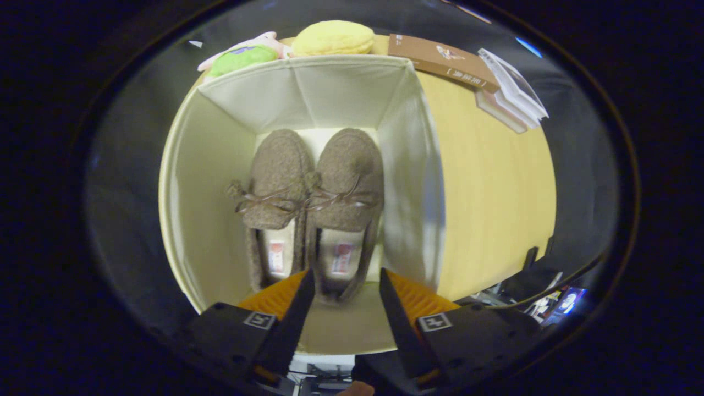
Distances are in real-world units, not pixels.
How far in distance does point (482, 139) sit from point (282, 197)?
0.382 meters

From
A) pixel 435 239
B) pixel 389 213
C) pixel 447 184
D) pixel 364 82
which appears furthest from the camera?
pixel 447 184

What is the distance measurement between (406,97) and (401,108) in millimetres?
16

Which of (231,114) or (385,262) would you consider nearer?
(231,114)

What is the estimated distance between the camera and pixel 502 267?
0.299 meters

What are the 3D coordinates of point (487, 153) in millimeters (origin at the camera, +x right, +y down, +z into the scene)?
(265, -120, 284)

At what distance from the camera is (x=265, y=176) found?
17.4 cm

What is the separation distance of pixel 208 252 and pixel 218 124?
0.510 feet

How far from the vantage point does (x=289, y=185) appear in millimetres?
173

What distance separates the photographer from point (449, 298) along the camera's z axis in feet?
0.928

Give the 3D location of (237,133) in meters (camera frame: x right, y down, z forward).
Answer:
(-0.150, -0.103, 0.175)

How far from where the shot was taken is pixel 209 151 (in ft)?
0.425

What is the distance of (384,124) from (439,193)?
0.142 meters

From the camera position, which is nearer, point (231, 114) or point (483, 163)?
point (231, 114)

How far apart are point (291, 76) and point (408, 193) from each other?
0.161 metres

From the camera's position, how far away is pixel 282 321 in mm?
65

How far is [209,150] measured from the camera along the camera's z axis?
12.9cm

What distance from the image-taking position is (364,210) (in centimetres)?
17.7

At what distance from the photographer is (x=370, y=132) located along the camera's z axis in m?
0.233

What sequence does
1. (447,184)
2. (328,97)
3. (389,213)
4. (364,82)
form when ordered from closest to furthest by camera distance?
(364,82) < (328,97) < (389,213) < (447,184)

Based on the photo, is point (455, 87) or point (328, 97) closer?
point (328, 97)

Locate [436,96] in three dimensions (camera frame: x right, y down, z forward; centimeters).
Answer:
(16.0, -24.8, 27.1)

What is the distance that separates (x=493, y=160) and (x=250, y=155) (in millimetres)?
442
